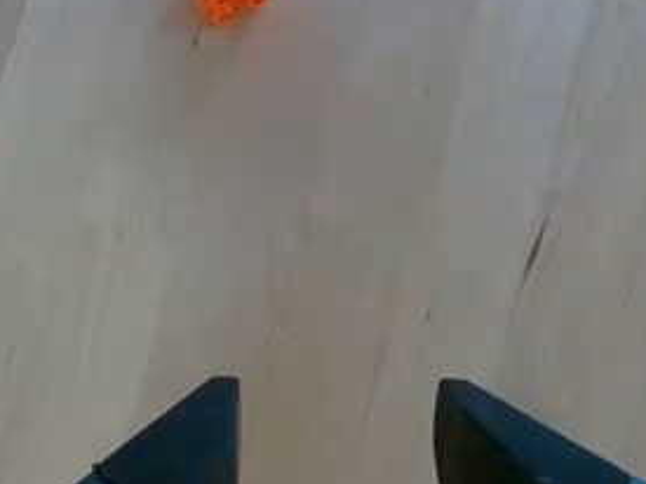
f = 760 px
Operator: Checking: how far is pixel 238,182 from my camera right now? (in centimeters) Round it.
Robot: In this image, the depth of pixel 238,182 is roughly 33 cm.
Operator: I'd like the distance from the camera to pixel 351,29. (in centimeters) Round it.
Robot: Pixel 351,29 has a depth from the camera of 34 cm.
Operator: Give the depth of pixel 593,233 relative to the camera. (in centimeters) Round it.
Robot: Along the camera's viewing axis, pixel 593,233 is 34 cm out.
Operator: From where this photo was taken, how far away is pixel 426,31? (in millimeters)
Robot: In camera coordinates, pixel 426,31 has a depth of 343 mm.
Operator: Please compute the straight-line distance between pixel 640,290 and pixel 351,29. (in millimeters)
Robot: Taking depth into account, pixel 640,290 and pixel 351,29 are 169 mm apart.
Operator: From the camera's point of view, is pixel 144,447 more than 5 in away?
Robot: no
